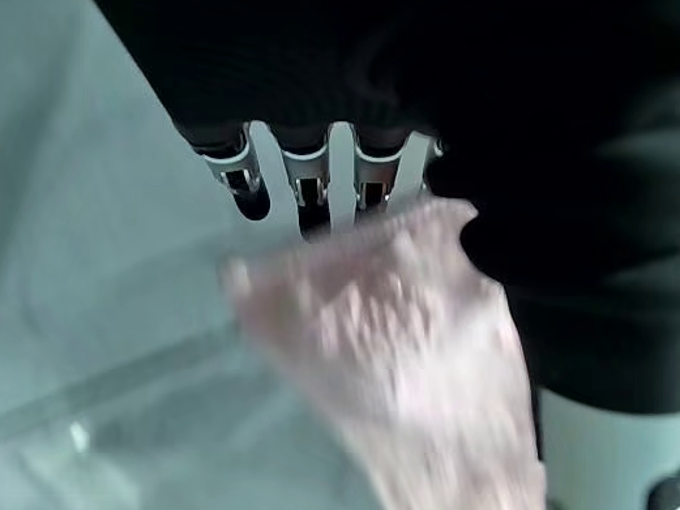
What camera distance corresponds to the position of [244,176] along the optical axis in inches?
6.03

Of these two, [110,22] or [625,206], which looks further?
[110,22]

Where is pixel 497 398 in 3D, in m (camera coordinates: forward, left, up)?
(0.222, -0.089, -0.081)

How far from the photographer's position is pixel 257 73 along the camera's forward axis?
8.4cm

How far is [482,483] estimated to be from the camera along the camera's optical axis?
222mm

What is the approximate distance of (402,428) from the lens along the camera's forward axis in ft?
0.742

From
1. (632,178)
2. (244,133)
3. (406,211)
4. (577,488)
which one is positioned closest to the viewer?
(632,178)

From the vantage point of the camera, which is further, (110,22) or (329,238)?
(329,238)

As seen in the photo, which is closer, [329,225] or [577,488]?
[577,488]

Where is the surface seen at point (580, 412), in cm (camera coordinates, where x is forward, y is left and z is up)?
(6.5, -4.0, -2.6)

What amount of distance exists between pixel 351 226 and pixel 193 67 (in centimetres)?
13.2

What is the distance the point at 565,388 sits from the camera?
6.6 cm

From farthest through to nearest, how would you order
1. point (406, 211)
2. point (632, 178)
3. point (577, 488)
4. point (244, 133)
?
point (406, 211), point (244, 133), point (577, 488), point (632, 178)

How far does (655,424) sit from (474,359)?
0.171 m

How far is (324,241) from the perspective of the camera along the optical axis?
0.206m

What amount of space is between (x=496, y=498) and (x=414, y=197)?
0.179 meters

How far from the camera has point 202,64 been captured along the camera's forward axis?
83 millimetres

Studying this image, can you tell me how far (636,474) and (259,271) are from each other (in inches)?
7.03

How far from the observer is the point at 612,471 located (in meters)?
0.065

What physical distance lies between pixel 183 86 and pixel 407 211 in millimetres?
123

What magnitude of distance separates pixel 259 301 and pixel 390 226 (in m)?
0.079

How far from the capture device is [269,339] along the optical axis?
0.212m

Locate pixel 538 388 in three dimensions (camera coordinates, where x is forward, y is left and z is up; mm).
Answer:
(73, -37, -25)
